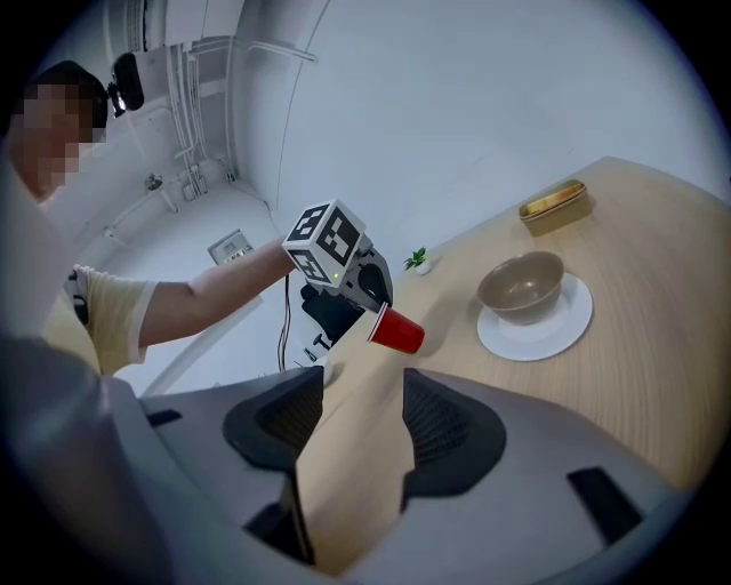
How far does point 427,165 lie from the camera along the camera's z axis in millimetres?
667

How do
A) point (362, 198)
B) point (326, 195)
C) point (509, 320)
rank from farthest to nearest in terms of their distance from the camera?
1. point (326, 195)
2. point (362, 198)
3. point (509, 320)

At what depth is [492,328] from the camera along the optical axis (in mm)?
203

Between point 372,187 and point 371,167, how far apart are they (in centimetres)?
12.1

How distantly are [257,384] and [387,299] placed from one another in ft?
0.831

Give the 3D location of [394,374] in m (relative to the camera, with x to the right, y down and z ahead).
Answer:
(0.054, 0.158, 0.289)

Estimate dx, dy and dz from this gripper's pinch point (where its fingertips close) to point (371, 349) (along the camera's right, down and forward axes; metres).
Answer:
(0.025, 0.110, 0.328)

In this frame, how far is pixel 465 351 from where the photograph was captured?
0.219 m

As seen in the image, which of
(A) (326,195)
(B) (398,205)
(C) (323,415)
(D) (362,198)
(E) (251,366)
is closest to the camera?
(C) (323,415)

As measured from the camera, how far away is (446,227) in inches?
31.81

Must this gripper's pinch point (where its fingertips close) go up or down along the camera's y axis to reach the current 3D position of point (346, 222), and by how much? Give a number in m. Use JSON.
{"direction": "up", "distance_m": 0.130}

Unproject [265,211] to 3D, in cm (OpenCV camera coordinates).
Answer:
(-134.8, -101.7, 204.7)

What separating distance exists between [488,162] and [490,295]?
0.642 m

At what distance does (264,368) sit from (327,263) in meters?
2.193

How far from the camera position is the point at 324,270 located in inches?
7.41

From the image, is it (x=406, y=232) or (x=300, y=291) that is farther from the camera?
(x=300, y=291)

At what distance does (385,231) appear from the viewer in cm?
110.0

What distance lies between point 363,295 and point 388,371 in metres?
0.160

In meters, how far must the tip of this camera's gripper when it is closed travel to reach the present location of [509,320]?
0.199

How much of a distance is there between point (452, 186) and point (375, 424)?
87.6 cm

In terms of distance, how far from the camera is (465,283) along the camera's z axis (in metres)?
0.370

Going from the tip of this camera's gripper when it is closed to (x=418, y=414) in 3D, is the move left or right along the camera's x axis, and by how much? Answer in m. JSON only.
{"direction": "right", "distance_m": 0.035}

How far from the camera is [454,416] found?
5.3 cm

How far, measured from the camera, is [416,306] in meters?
0.460

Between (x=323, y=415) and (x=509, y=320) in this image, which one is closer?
(x=509, y=320)

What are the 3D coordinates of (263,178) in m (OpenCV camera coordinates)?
(-1.206, -1.284, 1.677)
